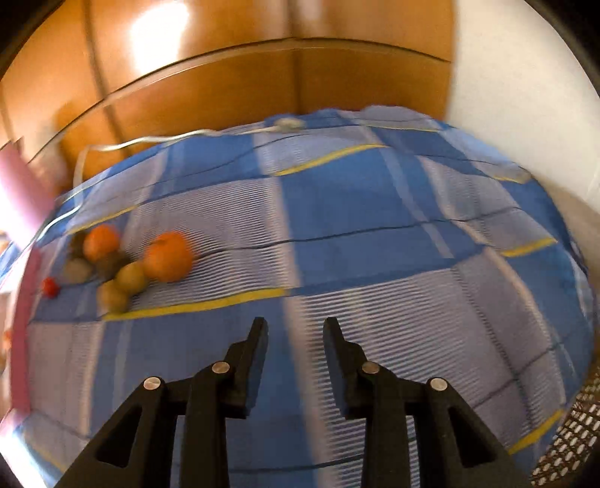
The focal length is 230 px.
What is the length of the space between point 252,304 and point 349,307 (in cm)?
6.4

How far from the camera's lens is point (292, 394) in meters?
0.111

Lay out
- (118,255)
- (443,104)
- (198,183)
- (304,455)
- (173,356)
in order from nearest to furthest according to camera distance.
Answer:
(304,455), (173,356), (118,255), (198,183), (443,104)

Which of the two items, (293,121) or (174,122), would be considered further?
(174,122)

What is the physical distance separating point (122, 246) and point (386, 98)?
1.789 ft

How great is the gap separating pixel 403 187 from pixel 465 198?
72 millimetres

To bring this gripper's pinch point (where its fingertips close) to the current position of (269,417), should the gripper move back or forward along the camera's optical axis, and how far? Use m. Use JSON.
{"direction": "back", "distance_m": 0.027}

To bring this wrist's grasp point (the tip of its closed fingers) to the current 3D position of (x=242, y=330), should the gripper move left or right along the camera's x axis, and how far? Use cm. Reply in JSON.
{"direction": "left", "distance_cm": 3.4}

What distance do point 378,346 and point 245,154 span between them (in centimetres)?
25.9

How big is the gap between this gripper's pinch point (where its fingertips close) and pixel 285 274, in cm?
4.5

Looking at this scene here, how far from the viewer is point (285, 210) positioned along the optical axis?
0.684 feet

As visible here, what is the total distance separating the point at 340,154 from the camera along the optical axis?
0.231 meters

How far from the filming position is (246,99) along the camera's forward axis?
35.5cm

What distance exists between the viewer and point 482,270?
14.3 cm

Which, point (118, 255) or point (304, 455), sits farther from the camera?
point (118, 255)

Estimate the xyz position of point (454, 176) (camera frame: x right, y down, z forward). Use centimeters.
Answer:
(17.1, -9.1, 19.1)

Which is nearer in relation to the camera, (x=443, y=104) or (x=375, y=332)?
(x=375, y=332)

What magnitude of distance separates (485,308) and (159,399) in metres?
0.199

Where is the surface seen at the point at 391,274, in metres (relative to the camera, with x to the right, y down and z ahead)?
(0.070, 0.009, 0.158)

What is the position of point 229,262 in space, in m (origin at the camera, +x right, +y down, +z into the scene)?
(-0.050, 0.001, 0.174)

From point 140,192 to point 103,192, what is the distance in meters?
0.127

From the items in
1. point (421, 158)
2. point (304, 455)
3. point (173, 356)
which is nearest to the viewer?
point (304, 455)

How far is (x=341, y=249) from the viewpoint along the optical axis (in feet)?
0.577

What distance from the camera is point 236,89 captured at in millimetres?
336

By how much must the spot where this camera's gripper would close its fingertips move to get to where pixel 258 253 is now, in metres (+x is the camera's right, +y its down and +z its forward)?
(-0.029, -0.043, 0.049)

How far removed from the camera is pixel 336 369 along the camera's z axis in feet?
0.272

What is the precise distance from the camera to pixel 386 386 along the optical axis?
0.064m
